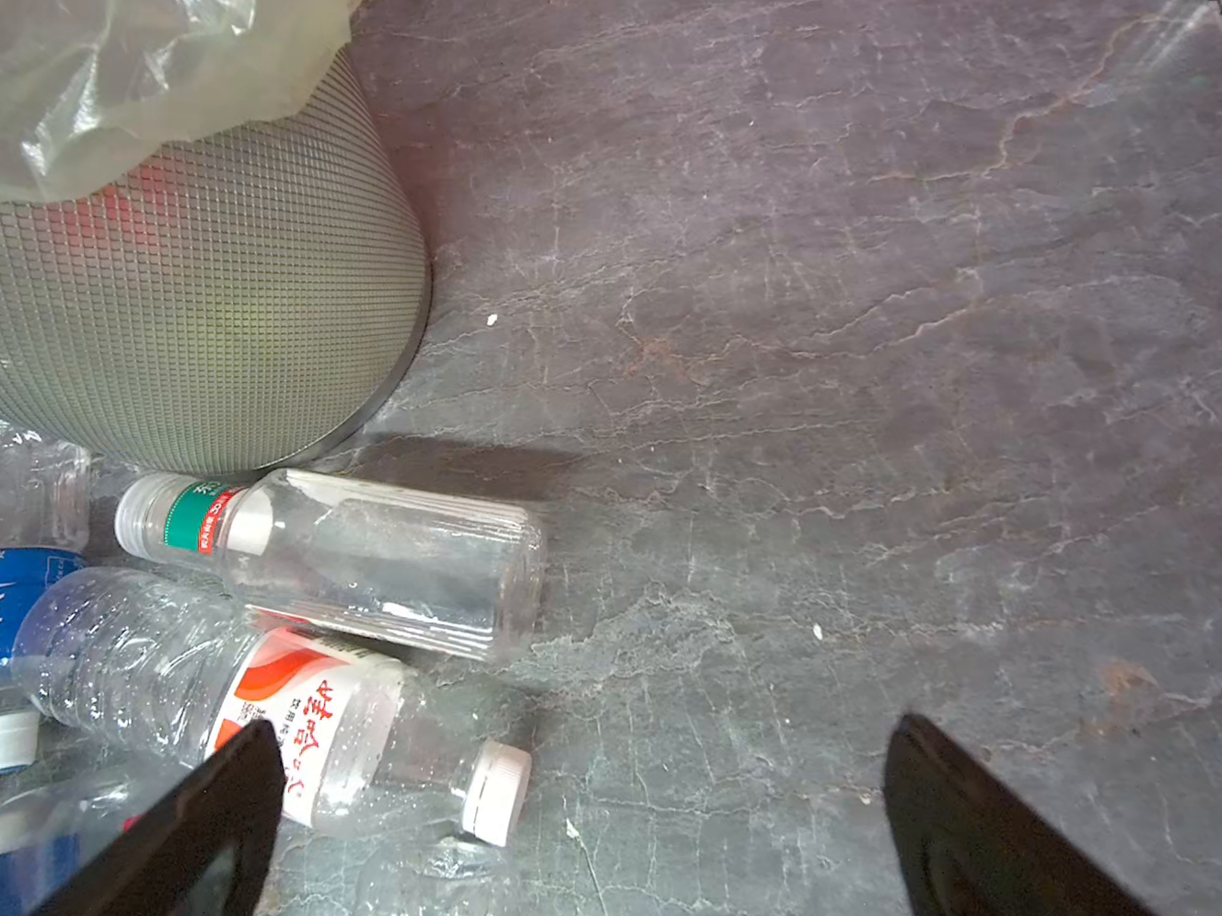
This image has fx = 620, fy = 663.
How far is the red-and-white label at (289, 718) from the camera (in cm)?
25.8
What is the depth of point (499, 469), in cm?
33.7
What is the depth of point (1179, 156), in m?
0.364
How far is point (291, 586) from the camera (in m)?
0.266
